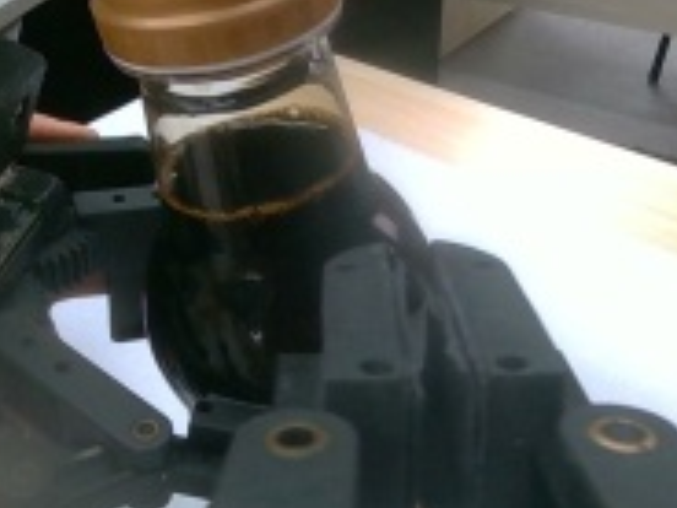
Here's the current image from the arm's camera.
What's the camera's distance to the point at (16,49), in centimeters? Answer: 16.1 centimeters
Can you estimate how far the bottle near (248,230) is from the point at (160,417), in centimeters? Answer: 3.9 centimeters
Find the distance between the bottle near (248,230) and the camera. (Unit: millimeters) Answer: 139 millimeters
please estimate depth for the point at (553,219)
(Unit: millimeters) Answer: 426 millimeters
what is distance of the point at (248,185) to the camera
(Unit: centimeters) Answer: 13.5 centimeters
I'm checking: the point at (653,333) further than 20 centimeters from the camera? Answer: Yes
